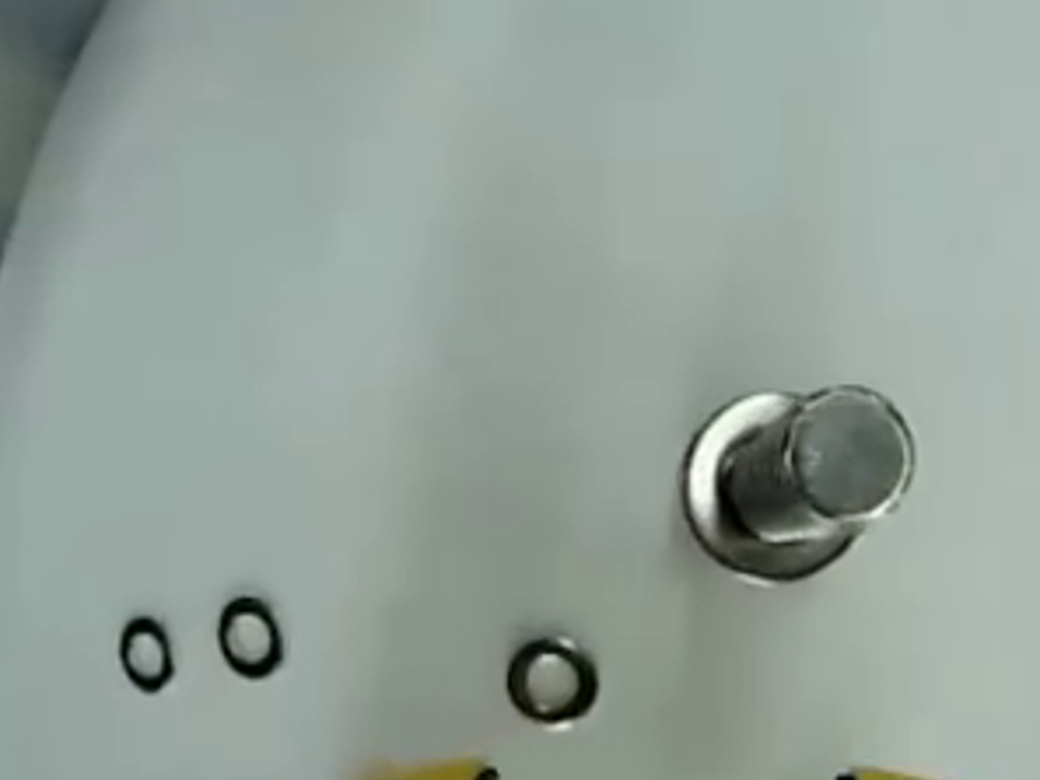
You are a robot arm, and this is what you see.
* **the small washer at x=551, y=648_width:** 1.9 cm
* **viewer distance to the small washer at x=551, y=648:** 15.0 cm
